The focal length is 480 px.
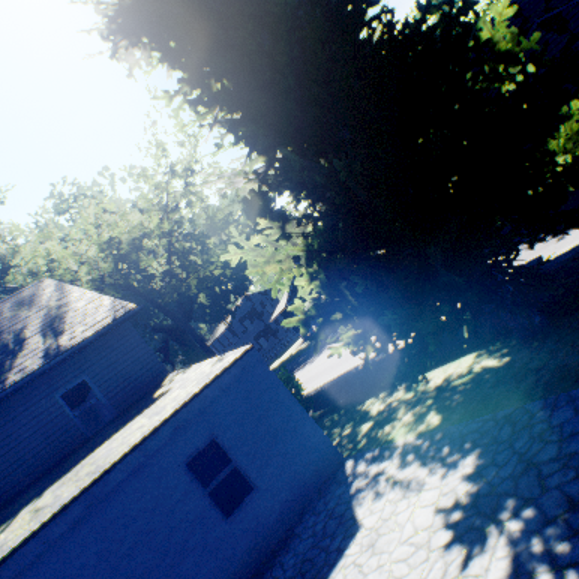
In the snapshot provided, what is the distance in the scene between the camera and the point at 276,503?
413 inches

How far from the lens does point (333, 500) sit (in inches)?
388

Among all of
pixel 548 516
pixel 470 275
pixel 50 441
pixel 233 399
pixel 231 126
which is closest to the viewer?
pixel 548 516

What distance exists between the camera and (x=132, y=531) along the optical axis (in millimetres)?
9011

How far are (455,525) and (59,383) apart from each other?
1187cm

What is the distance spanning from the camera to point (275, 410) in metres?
11.4

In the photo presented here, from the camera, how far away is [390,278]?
27.2 feet

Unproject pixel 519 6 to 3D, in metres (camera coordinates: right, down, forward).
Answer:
(15.84, -19.52, 32.71)

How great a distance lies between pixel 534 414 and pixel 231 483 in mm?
6410

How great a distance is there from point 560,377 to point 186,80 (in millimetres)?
8369

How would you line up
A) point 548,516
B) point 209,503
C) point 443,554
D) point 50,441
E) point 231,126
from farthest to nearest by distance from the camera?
point 50,441 → point 209,503 → point 231,126 → point 443,554 → point 548,516

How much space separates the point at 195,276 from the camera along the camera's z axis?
25.3m

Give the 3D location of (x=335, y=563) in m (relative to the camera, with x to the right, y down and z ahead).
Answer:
(0.71, 4.28, 7.68)

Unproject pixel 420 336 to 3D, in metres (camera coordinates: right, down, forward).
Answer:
(2.70, 0.96, 9.98)

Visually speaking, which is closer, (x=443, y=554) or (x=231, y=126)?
(x=443, y=554)

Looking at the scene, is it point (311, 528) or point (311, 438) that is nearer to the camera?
point (311, 528)

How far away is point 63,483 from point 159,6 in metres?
9.84

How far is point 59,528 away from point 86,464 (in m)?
2.20

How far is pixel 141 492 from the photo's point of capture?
936cm

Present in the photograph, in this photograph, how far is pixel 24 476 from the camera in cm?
1278

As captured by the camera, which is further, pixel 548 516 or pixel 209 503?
pixel 209 503

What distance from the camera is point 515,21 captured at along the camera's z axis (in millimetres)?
33107

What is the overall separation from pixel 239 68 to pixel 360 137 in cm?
256
